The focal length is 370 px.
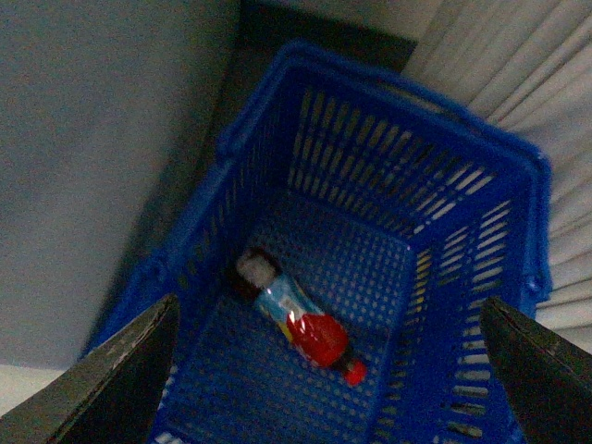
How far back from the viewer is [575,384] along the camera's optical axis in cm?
6.9

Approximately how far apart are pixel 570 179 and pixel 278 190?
1.288 feet

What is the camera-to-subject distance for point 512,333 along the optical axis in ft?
0.282

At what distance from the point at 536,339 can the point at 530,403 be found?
1.5 centimetres

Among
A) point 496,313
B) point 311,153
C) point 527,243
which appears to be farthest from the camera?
point 311,153

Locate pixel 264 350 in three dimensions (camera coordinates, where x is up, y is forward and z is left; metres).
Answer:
(-0.173, 0.514, 0.045)

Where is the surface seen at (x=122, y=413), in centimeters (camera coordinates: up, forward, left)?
(-3.8, 7.3, 3.5)

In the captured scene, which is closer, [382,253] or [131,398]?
[131,398]

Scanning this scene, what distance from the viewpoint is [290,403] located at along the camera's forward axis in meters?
0.496

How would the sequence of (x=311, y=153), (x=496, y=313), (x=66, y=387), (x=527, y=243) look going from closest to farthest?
1. (x=66, y=387)
2. (x=496, y=313)
3. (x=527, y=243)
4. (x=311, y=153)

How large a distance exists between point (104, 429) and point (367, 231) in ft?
1.915

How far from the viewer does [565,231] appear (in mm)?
377

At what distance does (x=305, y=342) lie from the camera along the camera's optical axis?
0.490 metres

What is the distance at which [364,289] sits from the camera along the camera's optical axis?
0.589 metres

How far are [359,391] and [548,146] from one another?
390 mm

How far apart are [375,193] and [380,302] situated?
172 millimetres

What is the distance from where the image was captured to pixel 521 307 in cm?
33.4

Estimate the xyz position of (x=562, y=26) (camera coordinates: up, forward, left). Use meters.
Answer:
(0.184, 0.336, -0.245)

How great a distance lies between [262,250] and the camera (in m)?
0.523

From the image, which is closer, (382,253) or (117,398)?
(117,398)

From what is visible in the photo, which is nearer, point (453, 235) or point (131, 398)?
point (131, 398)

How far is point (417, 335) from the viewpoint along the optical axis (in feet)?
1.698

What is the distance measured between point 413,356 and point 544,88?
1.172 feet
